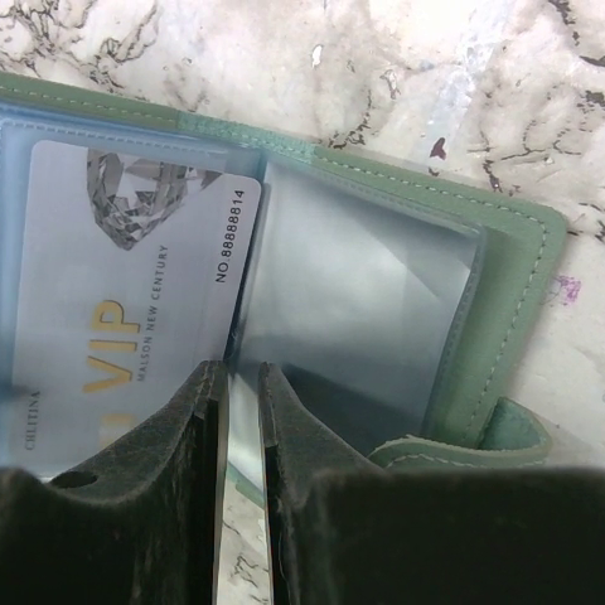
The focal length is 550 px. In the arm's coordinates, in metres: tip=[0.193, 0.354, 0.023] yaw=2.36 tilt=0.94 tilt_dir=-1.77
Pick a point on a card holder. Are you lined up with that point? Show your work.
Card holder: pixel (501, 233)
Going straight down, the gripper lands at: (265, 367)
Error right in the picture ≈ 0.064 m
Error up in the picture ≈ 0.038 m
Picture right, in the arm's axes = (cos(yaw), sin(yaw)) = (cos(2.36), sin(2.36)) = (-0.710, 0.704)
Picture up, in the arm's axes = (-sin(yaw), cos(yaw)) = (-0.704, -0.710)
Move = error right × picture right + error up × picture up = 0.064 × (-0.710, 0.704) + 0.038 × (-0.704, -0.710) = (-0.072, 0.018) m
Goal = tip + move = (0.193, 0.354) + (-0.072, 0.018) = (0.121, 0.372) m
Distance to move = √((-0.072)² + 0.018²) = 0.074 m
Lined up (within 0.02 m)? 0.074 ≥ 0.02, so no
